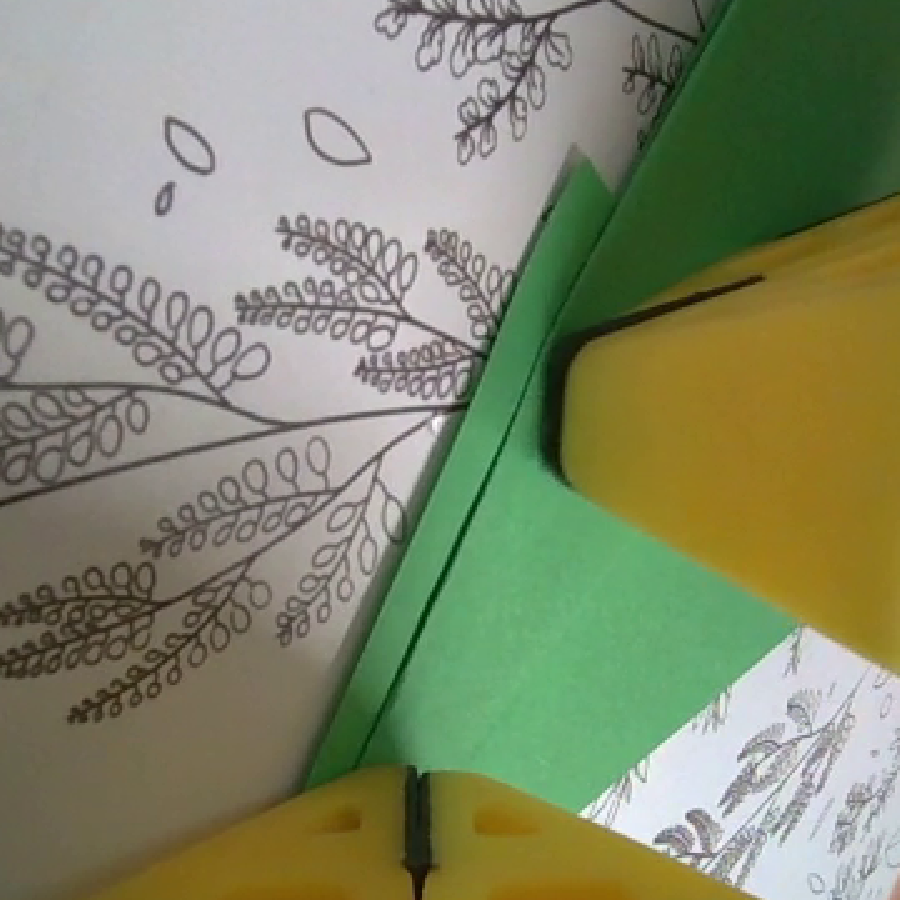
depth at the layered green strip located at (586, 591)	11.2 cm
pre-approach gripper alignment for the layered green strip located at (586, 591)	right by 2.0 cm, then up by 1.0 cm
